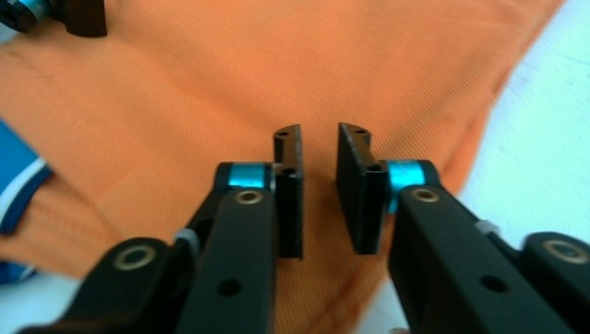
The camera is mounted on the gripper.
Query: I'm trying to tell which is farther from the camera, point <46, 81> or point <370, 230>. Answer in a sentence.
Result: Point <46, 81> is further.
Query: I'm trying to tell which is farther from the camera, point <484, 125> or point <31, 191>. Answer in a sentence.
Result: Point <484, 125> is further.
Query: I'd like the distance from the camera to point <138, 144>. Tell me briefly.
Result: 11.8 centimetres from the camera.
